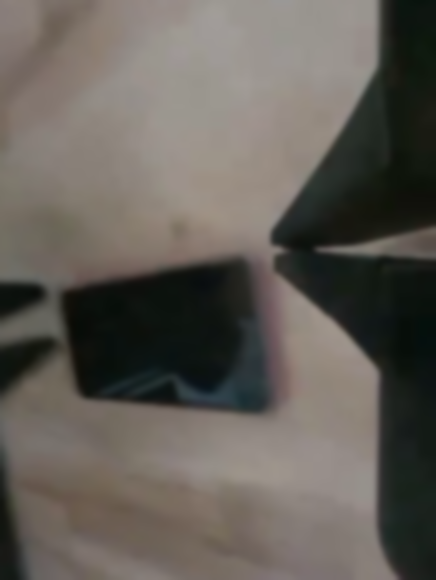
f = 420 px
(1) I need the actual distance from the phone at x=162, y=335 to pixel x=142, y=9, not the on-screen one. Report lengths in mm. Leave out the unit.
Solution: 165
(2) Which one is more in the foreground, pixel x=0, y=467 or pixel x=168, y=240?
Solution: pixel x=168, y=240
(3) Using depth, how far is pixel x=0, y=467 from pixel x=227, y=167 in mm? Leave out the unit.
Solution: 349
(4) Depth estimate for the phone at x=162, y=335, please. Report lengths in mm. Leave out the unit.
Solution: 221
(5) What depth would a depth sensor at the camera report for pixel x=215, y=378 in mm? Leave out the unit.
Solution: 203
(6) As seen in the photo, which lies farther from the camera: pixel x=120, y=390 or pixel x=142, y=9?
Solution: pixel x=120, y=390
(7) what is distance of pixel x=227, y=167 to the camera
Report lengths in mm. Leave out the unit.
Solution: 189
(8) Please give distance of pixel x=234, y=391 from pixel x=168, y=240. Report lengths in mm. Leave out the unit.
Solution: 83
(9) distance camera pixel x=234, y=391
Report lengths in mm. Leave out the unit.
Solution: 197
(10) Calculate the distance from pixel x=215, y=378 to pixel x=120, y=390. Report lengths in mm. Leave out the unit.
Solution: 76
